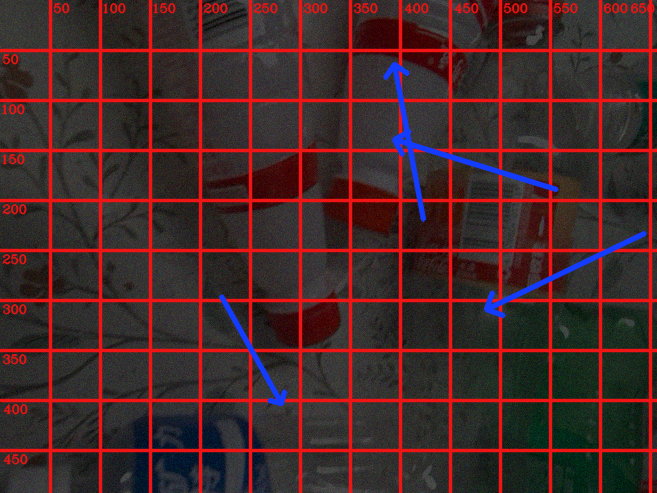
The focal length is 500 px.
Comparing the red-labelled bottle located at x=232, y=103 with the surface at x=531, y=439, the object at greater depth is the surface at x=531, y=439.
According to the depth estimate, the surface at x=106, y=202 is 19 centimeters from the camera.
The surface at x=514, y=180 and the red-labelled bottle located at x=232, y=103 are 12 centimeters apart.
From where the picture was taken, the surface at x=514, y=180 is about 22 centimeters away.
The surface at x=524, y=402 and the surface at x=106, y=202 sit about 19 centimeters from each other.
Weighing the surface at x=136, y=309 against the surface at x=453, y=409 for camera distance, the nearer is the surface at x=136, y=309.
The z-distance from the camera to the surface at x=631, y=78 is 28 centimeters.
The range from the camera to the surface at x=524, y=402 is 24 centimeters.
